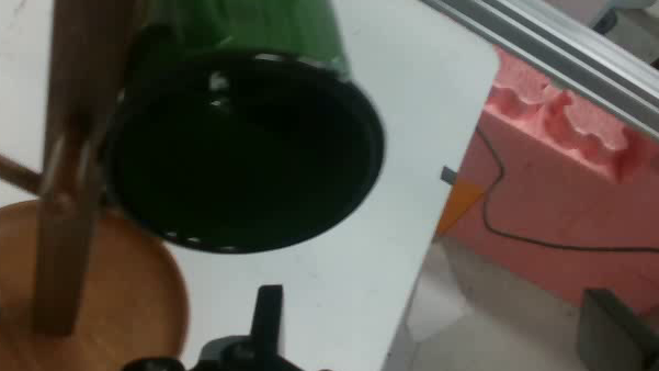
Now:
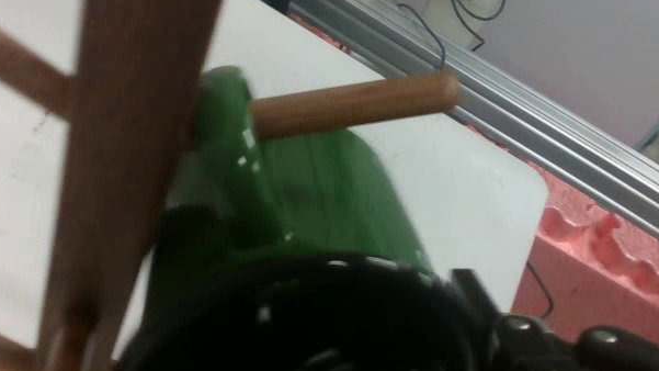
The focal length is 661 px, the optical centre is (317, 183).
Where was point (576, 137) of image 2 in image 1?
[530, 16]
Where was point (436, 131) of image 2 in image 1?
[397, 9]
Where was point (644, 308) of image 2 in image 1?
[591, 178]
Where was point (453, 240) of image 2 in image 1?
[410, 109]
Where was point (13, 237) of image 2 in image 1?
[10, 108]
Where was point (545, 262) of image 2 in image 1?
[502, 140]
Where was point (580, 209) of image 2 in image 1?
[535, 88]
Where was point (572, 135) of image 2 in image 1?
[527, 14]
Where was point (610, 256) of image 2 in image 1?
[562, 132]
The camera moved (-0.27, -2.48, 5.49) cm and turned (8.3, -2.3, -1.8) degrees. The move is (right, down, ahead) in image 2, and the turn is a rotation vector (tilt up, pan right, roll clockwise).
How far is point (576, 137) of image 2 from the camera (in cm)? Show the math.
Same point in image 1: (530, 16)
Lens distortion: small
With the camera's turn undone = (530, 16) rotated by (-8.3, 2.3, 1.8) degrees = (558, 120)
Parallax in x = 558 - 576 = -18 px
Pixels from centre = 558 - 317 = 241 px
Depth = (focal length * move right - pixels from centre * move ahead) / parallax = (661 * (-0.27) - 241 * 5.49) / (-18) = (-178.47 - 1323.09) / (-18) = -1501.56 / (-18) = 83.4 cm
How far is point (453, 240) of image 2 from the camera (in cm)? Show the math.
Same point in image 1: (410, 109)
Lens distortion: small
With the camera's turn undone = (410, 109) rotated by (-8.3, 2.3, 1.8) degrees = (437, 208)
Parallax in y = 208 - 240 = -32 px
Pixels from centre = 208 - 183 = 25 px
Depth = (focal length * move down - pixels from centre * move ahead) / parallax = (661 * (-2.48) - 25 * 5.49) / (-32) = (-1639.28 - 137.25) / (-32) = -1776.53 / (-32) = 55.5 cm
